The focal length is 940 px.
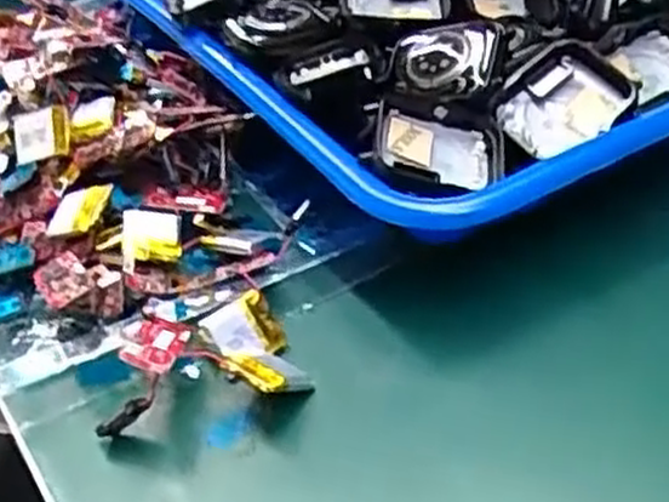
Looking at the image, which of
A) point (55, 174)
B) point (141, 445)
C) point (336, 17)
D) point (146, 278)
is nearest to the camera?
point (141, 445)

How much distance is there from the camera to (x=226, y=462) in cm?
35.7

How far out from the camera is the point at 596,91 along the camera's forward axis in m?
0.320

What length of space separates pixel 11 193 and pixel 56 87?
4.4 cm

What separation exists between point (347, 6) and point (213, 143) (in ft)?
0.257

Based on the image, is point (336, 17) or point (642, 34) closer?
point (642, 34)

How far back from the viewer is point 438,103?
0.313 metres

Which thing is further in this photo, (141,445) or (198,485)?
(198,485)

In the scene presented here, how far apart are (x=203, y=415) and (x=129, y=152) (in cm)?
11.4

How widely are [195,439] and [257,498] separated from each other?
0.318 ft

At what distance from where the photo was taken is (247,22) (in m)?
0.374

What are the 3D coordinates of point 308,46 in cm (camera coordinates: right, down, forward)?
(-1.0, -8.0, 36.1)

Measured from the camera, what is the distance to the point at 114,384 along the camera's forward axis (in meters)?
0.285

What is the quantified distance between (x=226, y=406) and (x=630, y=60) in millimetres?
190

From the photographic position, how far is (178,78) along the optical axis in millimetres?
393

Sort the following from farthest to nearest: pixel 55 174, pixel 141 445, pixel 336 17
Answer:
pixel 336 17 → pixel 55 174 → pixel 141 445

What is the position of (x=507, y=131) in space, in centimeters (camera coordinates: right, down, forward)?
(5.9, -4.1, 32.2)

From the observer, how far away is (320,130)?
315 mm

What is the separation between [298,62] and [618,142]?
13.2 cm

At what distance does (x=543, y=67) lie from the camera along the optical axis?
1.051 ft

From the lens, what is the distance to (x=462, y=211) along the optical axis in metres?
0.268

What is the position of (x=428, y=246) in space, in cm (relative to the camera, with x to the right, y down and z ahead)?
(3.1, -0.1, 30.7)

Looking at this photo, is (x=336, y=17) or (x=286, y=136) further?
(x=336, y=17)
